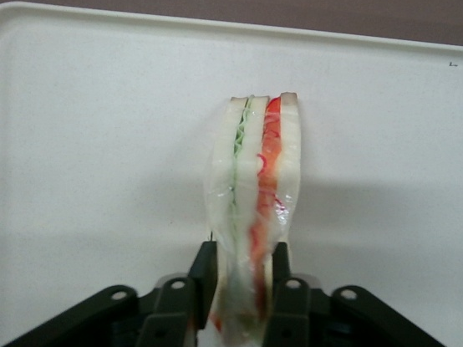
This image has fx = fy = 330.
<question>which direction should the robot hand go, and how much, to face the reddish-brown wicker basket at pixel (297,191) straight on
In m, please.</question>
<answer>No reddish-brown wicker basket in view.</answer>
<question>Where in the image can you see the tray?</question>
<answer>(100,135)</answer>
<question>Locate the sandwich with one point.</question>
<answer>(255,176)</answer>
